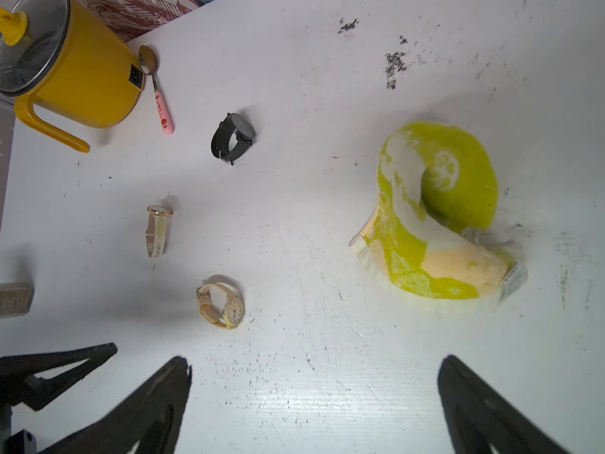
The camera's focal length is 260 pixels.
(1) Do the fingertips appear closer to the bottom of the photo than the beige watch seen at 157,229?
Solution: yes
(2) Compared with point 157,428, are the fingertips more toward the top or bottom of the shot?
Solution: top
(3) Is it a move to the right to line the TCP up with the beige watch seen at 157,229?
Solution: no
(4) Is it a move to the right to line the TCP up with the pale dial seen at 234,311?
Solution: no
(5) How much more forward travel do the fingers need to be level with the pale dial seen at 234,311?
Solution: 7.1 inches
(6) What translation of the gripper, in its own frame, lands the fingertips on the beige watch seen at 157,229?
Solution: left by 9.1 inches, down by 3.3 inches, forward by 10.4 inches
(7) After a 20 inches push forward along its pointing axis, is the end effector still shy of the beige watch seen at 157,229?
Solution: no
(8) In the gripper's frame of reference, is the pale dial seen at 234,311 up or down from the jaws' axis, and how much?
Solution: down by 5.9 inches
